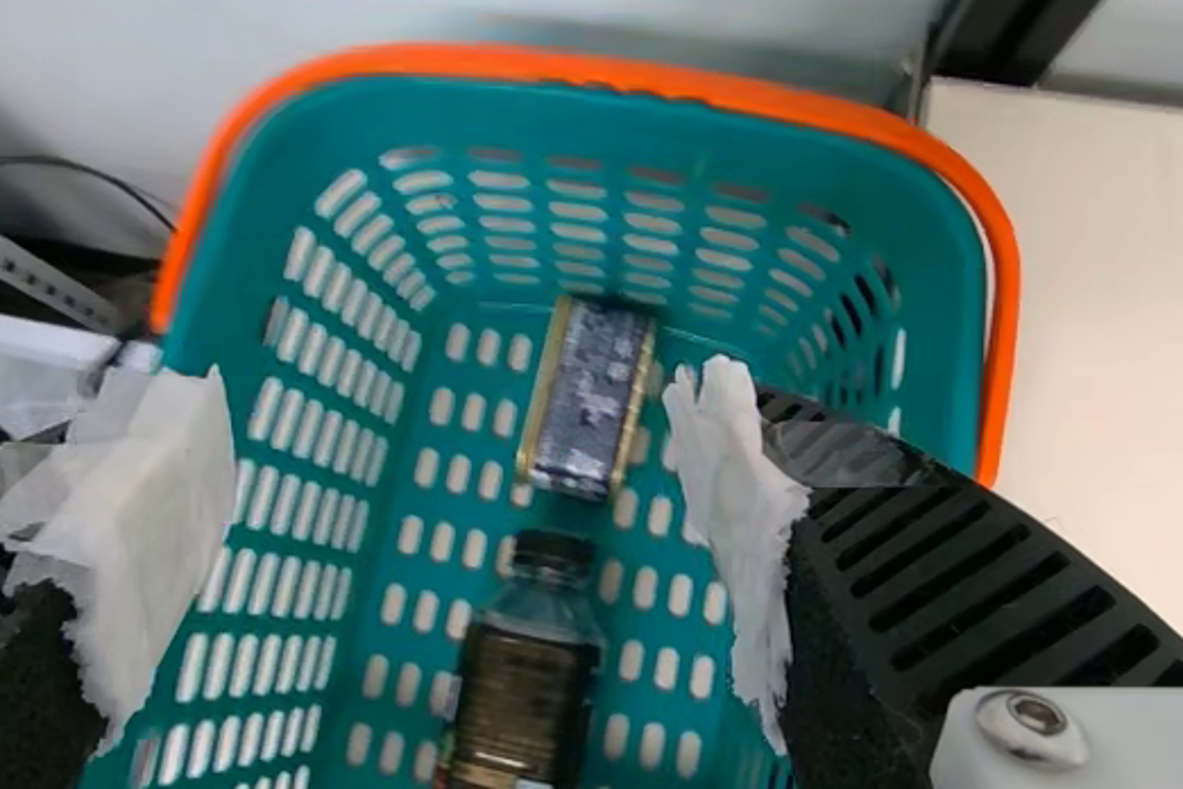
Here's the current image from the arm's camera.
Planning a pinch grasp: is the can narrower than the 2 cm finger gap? No.
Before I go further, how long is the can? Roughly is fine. Best guess, 10 cm.
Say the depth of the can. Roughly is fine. I'd estimate 43 cm.
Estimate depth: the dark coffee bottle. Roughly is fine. 38 cm or so.
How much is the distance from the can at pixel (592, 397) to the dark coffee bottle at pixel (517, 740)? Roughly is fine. They're about 16 cm apart.
